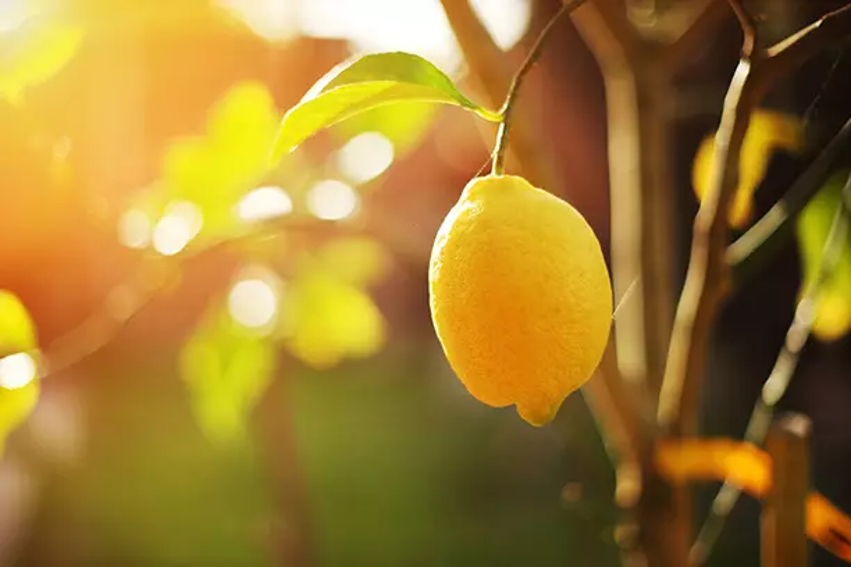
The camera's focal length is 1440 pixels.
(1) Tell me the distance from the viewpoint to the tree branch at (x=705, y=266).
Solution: 64.6 cm.
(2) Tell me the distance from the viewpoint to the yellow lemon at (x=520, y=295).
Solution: 48.4 cm.
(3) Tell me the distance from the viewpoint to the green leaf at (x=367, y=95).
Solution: 50.2 cm.
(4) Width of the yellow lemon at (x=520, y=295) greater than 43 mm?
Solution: Yes.
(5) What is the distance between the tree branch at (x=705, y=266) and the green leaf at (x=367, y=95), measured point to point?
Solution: The distance is about 21.3 cm.
